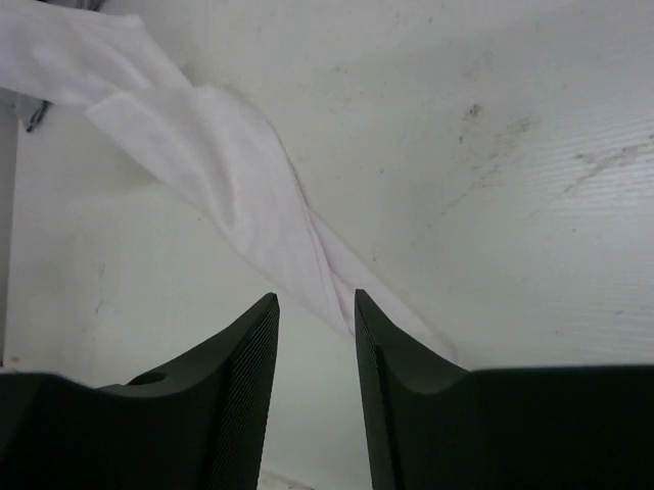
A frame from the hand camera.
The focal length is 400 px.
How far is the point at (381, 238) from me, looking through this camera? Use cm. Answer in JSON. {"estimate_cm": 28.5}
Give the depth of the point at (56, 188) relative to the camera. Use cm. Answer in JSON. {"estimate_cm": 56.4}
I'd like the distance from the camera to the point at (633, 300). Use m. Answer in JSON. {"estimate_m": 0.205}
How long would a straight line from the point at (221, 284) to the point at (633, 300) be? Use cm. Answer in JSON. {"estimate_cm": 30.5}
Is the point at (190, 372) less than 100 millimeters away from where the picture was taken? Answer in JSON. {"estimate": true}
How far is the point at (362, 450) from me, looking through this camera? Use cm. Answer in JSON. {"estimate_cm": 28.4}
